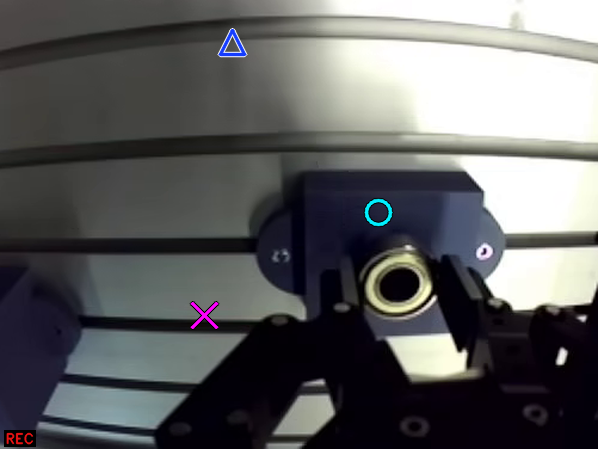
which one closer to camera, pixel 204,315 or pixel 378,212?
pixel 378,212

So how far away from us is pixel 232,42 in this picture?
17.5 cm

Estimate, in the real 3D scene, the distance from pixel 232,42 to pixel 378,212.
9.2 cm

